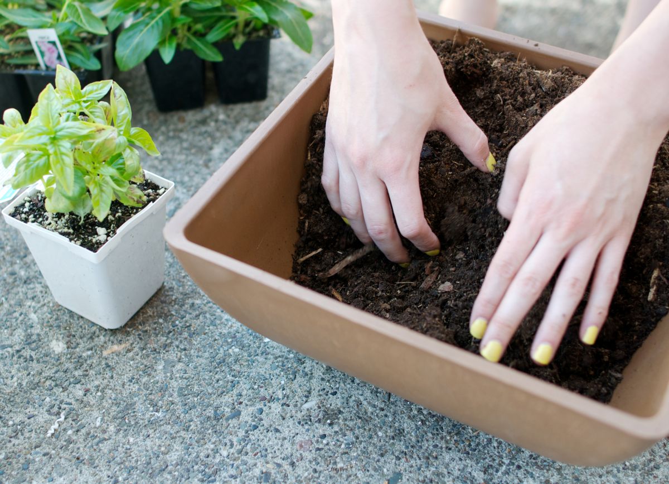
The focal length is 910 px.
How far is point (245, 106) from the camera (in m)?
1.039
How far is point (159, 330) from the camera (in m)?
0.791
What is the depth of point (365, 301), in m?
0.692
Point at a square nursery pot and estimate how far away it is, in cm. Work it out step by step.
Position in the image: (243, 71)
Endpoints: (229, 103), (256, 38)
Size in pixels = sqrt((256 - 229)^2 + (103 - 38)^2) = 70 px
Physical size: about 7.8 cm
Distance from the camera = focal length * physical size / size in pixels = 910 * 7.8 / 70 = 101.4 cm
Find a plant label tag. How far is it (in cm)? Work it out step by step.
Position in the image: (47, 48)
Endpoints: (34, 29), (68, 68)
Size in pixels = sqrt((68 - 34)^2 + (68 - 29)^2) = 52 px
Physical size: about 5.2 cm
Distance from the camera = focal length * physical size / size in pixels = 910 * 5.2 / 52 = 91.0 cm
